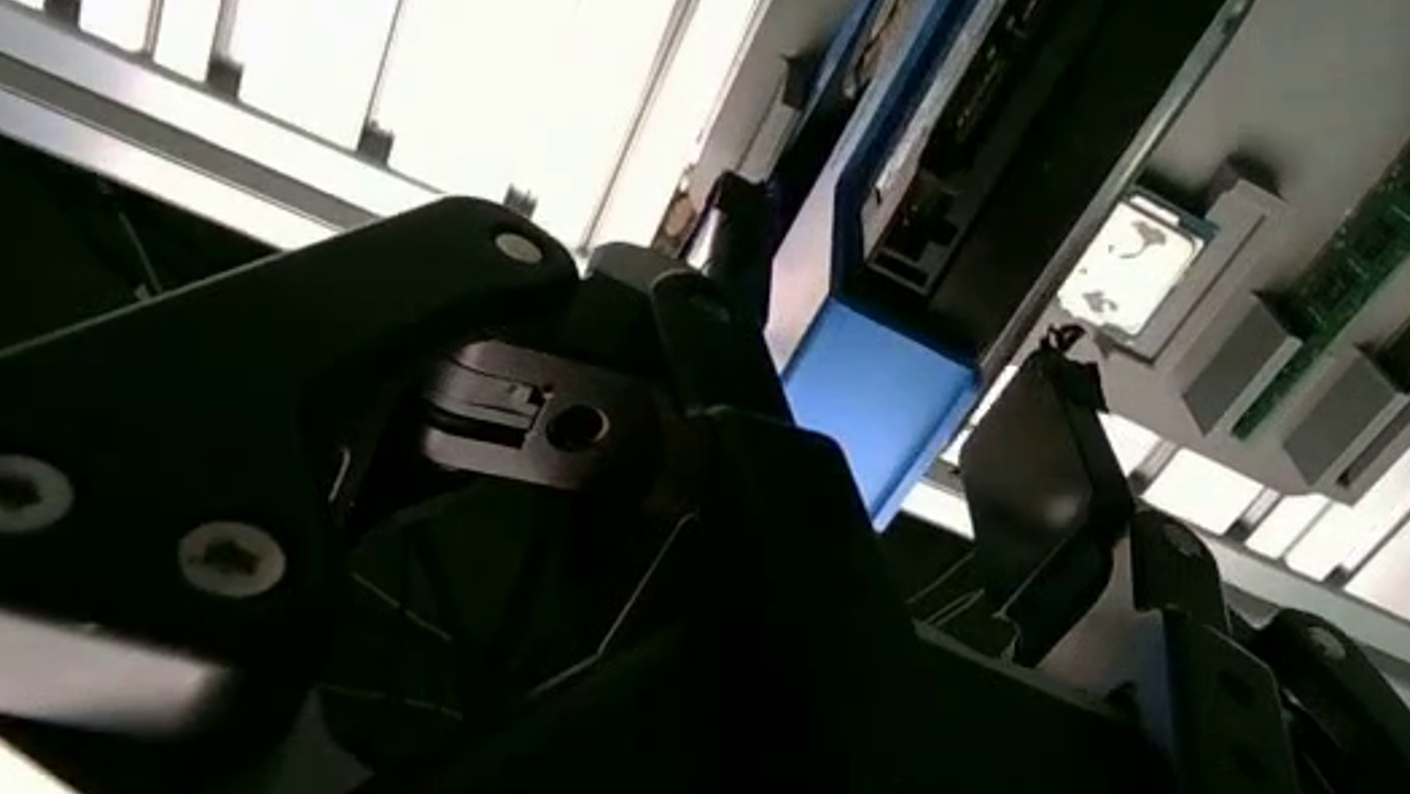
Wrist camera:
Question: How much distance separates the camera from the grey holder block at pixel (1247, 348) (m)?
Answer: 0.277

